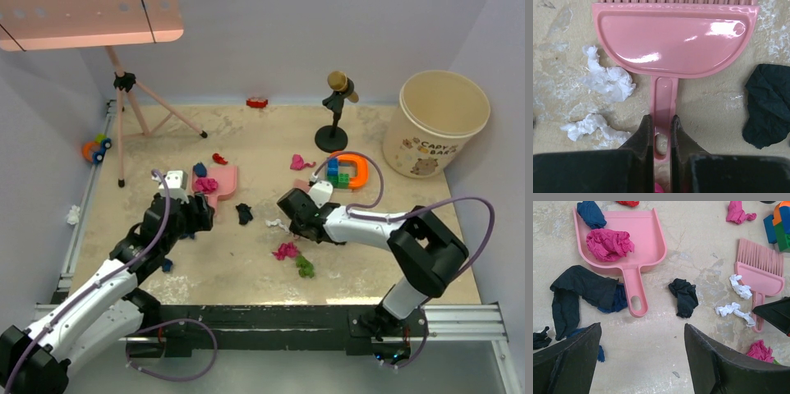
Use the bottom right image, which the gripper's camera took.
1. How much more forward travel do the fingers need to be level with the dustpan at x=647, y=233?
About 22.1 cm.
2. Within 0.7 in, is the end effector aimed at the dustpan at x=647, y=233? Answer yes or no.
No.
